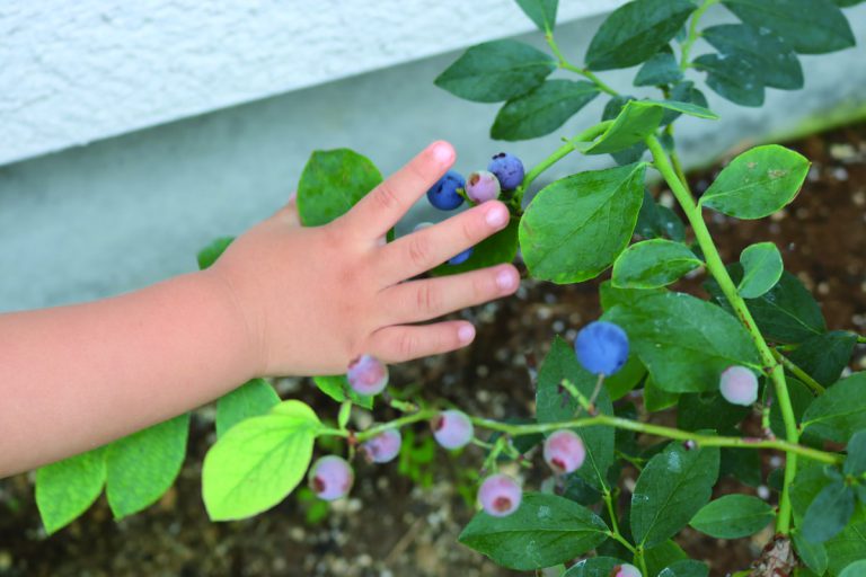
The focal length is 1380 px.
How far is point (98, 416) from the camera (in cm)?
55.1
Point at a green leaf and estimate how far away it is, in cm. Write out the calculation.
Position in the image: (683, 340)
Endpoints: (606, 312), (759, 367)
Apparent size = √((759 − 606)² + (367 − 312)²) = 163 px
True size ≈ 5.5 cm
Distance from the camera = focal length × true size / apparent size = 1380 × 5.5 / 163 = 46.6 cm
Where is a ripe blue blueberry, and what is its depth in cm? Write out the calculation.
Position in the image: (601, 347)
Endpoints: (584, 327), (619, 369)
Apparent size = √((619 − 584)² + (369 − 327)²) = 55 px
True size ≈ 1.7 cm
Distance from the camera = focal length × true size / apparent size = 1380 × 1.7 / 55 = 42.7 cm
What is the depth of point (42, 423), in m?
0.55
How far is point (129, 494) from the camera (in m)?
0.52
